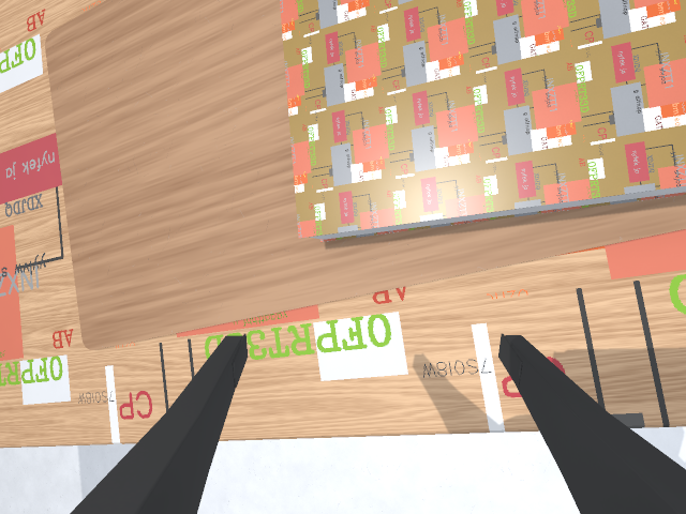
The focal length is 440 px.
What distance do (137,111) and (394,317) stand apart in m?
0.28

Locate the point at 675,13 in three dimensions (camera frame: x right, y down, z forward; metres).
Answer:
(0.164, -0.120, 0.218)

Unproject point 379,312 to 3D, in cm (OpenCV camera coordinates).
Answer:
(2.5, 3.8, 30.5)

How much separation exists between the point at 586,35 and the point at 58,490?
1.61 m

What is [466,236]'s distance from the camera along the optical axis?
0.28 m

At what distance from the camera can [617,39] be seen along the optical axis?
0.23 meters

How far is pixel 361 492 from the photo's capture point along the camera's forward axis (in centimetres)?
95.6

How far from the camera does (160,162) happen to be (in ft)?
1.23

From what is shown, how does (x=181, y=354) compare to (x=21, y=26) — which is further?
(x=21, y=26)

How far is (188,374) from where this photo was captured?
1.180ft

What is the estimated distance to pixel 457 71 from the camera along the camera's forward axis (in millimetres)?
255

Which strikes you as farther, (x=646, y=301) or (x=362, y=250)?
(x=362, y=250)

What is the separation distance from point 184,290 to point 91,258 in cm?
10.8

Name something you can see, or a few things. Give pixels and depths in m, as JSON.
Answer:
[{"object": "book", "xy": [480, 109], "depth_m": 0.249}]

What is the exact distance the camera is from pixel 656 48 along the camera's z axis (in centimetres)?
22.0

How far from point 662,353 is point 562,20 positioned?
19.0 cm

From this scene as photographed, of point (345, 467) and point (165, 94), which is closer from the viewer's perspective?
point (165, 94)

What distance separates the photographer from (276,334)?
0.33 meters
